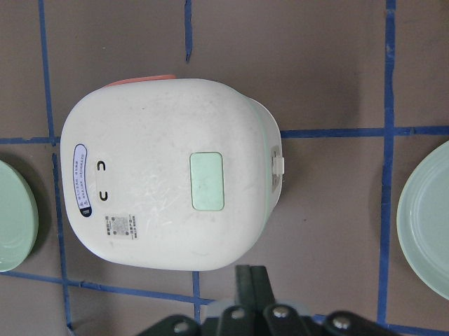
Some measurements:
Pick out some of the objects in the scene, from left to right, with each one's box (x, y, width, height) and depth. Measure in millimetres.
1. light green plate: [0, 161, 39, 111]; 558 mm
2. white rice cooker: [60, 78, 223, 193]; 251 mm
3. light green plate: [396, 142, 53, 158]; 364 mm

